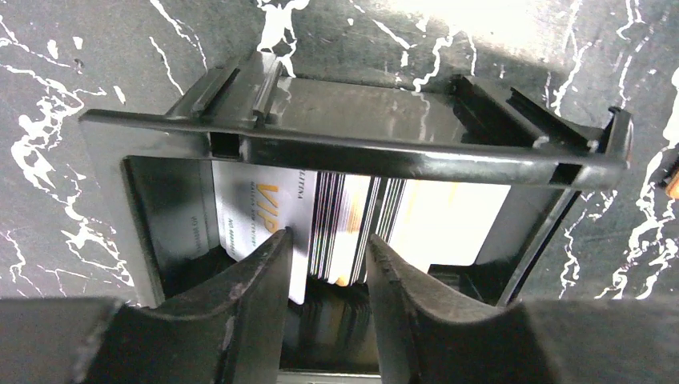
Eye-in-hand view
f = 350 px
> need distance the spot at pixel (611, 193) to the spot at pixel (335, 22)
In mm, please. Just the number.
178
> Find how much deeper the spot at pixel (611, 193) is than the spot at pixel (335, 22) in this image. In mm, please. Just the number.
53
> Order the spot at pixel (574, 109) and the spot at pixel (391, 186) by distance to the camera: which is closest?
spot at pixel (391, 186)
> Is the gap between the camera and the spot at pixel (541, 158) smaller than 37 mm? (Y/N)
N
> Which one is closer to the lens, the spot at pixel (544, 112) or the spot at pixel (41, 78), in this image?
spot at pixel (544, 112)
